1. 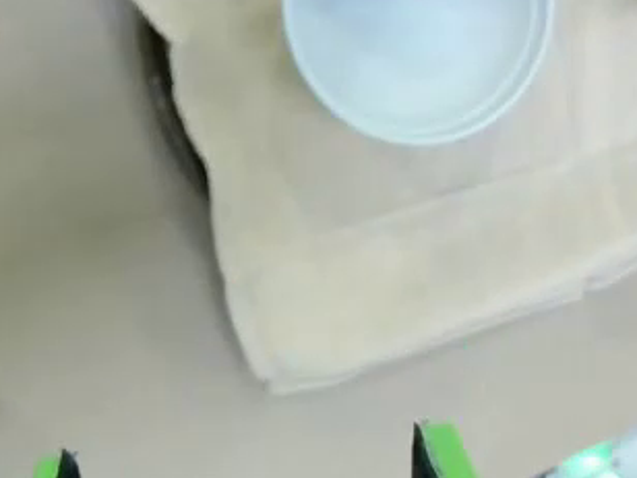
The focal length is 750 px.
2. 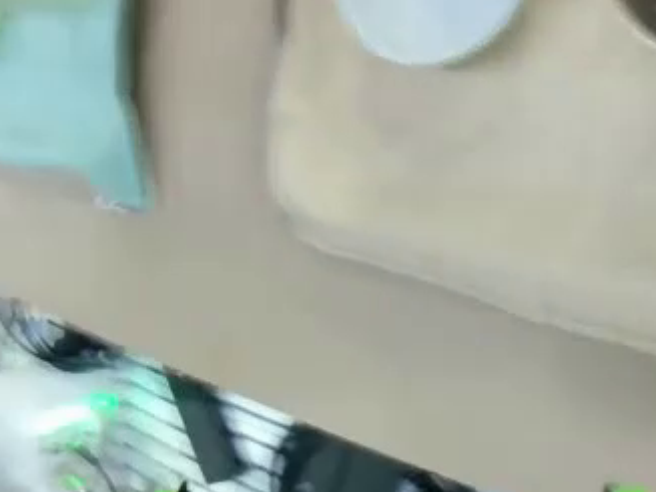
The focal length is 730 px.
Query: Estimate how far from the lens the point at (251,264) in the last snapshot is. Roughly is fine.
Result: Roughly 537 millimeters.
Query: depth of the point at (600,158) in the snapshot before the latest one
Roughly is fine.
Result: 359 millimeters or so.
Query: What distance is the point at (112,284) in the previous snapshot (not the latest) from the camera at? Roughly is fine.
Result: I'd say 359 millimeters.
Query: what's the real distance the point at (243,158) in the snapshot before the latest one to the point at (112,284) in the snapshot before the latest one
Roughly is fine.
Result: Somewhere around 97 millimeters.
